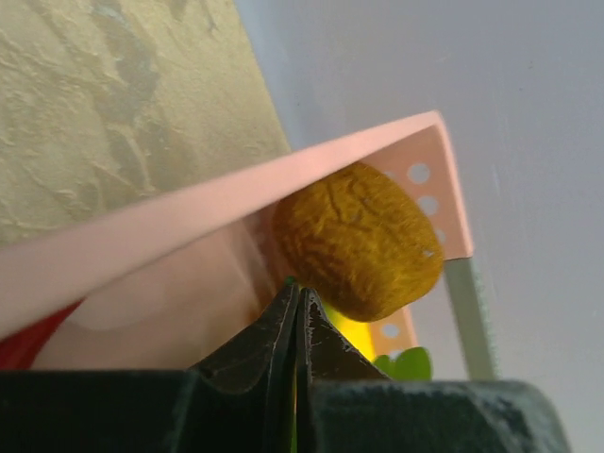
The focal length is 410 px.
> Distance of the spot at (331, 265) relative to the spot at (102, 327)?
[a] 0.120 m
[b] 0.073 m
b
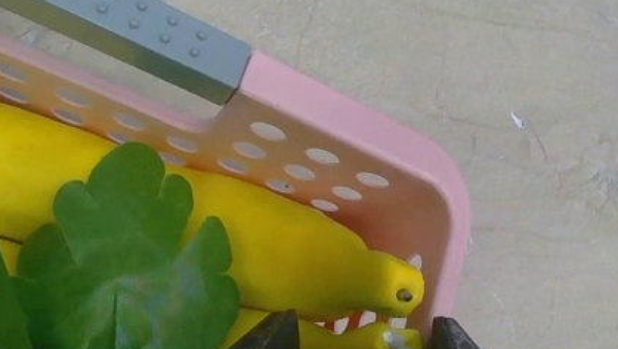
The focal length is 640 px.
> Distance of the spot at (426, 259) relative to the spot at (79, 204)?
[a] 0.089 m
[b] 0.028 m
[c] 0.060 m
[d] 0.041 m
a
